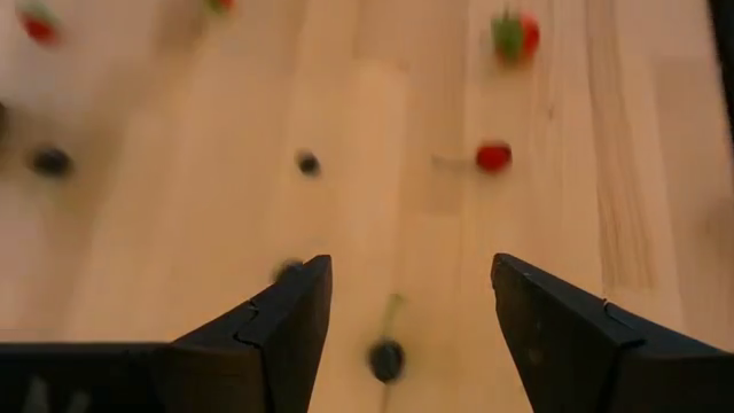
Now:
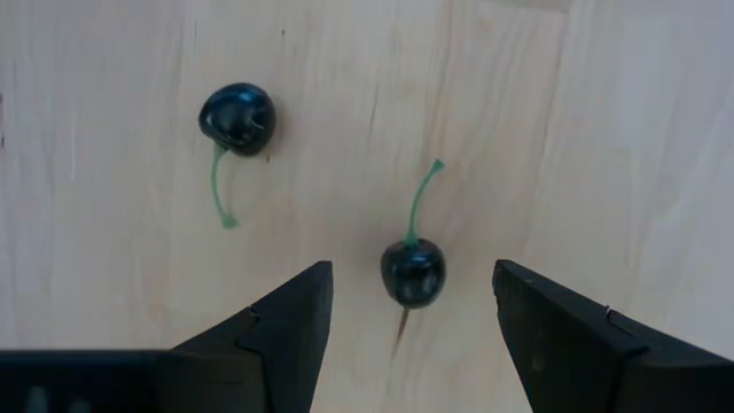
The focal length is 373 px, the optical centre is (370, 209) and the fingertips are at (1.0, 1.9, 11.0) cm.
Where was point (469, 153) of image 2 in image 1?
[415, 289]
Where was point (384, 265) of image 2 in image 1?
[369, 356]
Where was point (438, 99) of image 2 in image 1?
[397, 261]
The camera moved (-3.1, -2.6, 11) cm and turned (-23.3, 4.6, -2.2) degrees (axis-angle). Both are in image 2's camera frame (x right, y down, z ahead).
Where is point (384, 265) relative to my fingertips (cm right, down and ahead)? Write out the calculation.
Match in image 1: (369, 356)
Lens distortion: small
Corrected for the turn = (369, 356) rotated by (23.3, -4.6, 2.2) degrees = (337, 197)
Parallax in y = 197 - 265 = -68 px
Pixels from centre = 197 - 209 = -12 px
Depth = (focal length × move down - pixels from centre × move ahead) / parallax = (373 × (-2.6) - (-12) × 11) / (-68) = (-969.8 - (-132)) / (-68) = -837.8 / (-68) = 12.3 cm
Right of the camera = (x - centre x) × depth / focal length = (384 - 370) × 12.3 / 373 = 0.5 cm
Down from the camera = (y - centre y) × depth / focal length = (265 - 209) × 12.3 / 373 = 1.8 cm
From the fingertips = (right, down, depth) - fingertips = (0.5, 1.8, 12.3) - (1.0, 1.9, 11.0) = (-0.5, -0.1, 1.3) cm
Between the fingers? maybe
